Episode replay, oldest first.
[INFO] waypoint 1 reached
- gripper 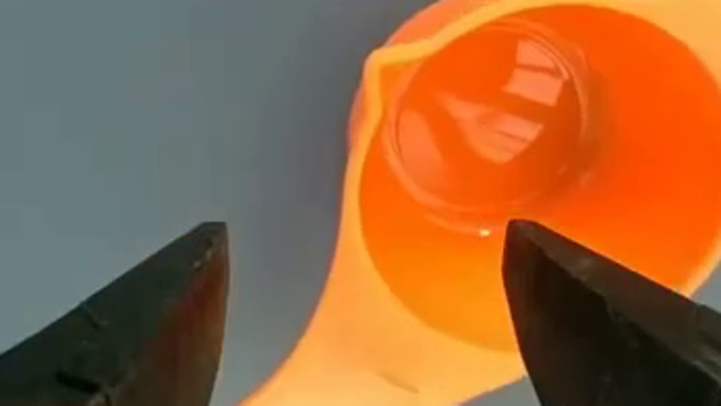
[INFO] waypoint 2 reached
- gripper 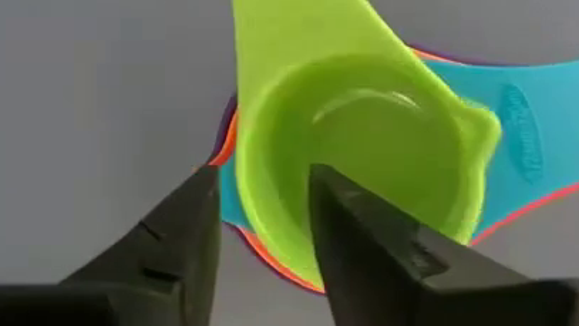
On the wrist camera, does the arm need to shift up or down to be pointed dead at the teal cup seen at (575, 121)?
up
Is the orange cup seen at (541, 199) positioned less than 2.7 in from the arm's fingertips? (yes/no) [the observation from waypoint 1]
no
